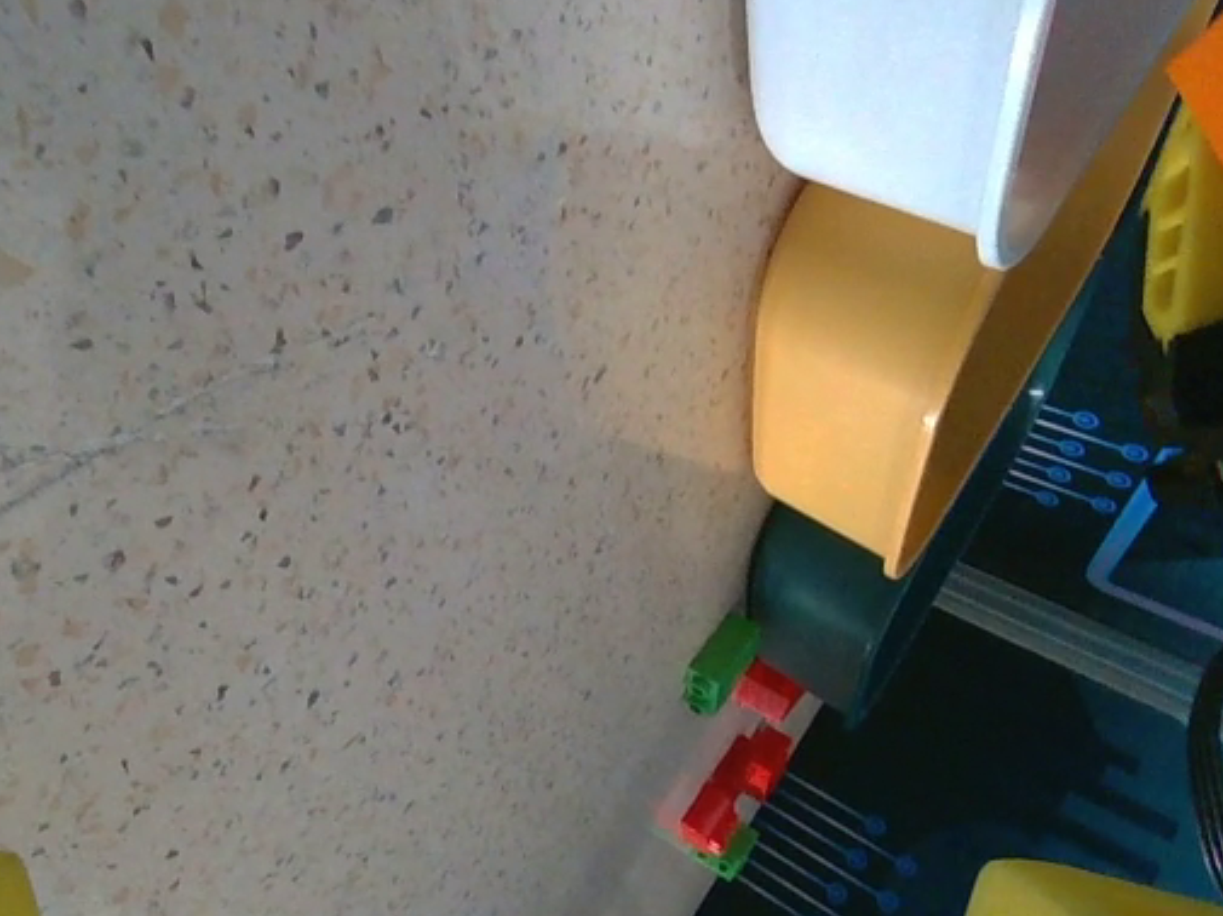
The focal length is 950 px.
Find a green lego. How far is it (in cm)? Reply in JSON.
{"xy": [713, 672], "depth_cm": 42.3}
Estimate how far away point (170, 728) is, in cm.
16.3
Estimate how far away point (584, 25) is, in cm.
16.9
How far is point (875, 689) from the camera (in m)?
0.501
